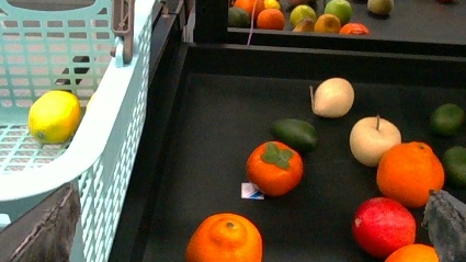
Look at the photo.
fingers to the yellow lemon seen at (54,113) forward along the gripper's axis = 350 mm
the yellow lemon seen at (54,113) sideways correction = left by 189 mm
